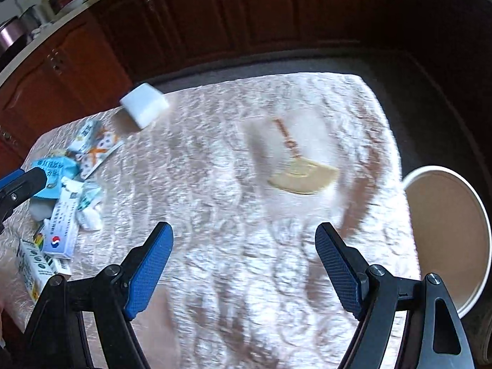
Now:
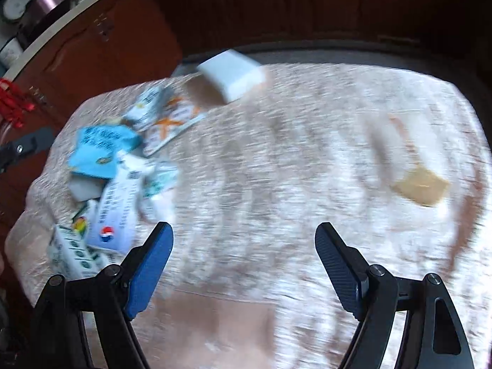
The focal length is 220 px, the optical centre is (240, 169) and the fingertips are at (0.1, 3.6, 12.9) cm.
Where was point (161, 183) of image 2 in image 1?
[88, 198]
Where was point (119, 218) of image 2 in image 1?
[63, 229]
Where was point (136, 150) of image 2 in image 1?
[77, 176]
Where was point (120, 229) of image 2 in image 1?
[64, 237]
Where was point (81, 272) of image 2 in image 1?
[38, 271]
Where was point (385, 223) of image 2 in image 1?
[259, 213]
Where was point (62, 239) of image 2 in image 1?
[25, 249]
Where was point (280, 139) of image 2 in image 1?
[175, 154]
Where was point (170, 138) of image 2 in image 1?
[99, 163]
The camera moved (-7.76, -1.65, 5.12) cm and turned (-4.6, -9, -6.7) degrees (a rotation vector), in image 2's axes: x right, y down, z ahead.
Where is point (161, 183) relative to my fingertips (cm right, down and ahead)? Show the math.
Match in image 1: (88, 198)
Lens distortion: too large to triangulate
Depth by eye ≈ 23.1 cm
Right of the camera ≈ -8.7 cm
Down from the camera ≈ 1.6 cm
Offset = (right, down, depth) - fingertips = (-8.7, 1.6, 23.1) - (0.1, 3.6, 12.9) = (-8.8, -2.0, 10.2) cm
Between the fingers? no
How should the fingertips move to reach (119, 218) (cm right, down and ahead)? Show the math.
Match in image 1: (63, 229)
Lens distortion: too large to triangulate
Depth by eye ≈ 20.3 cm
Right of the camera ≈ -12.8 cm
Down from the camera ≈ 5.2 cm
Offset = (right, down, depth) - fingertips = (-12.8, 5.2, 20.3) - (0.1, 3.6, 12.9) = (-12.9, 1.6, 7.4) cm
Between the fingers? no
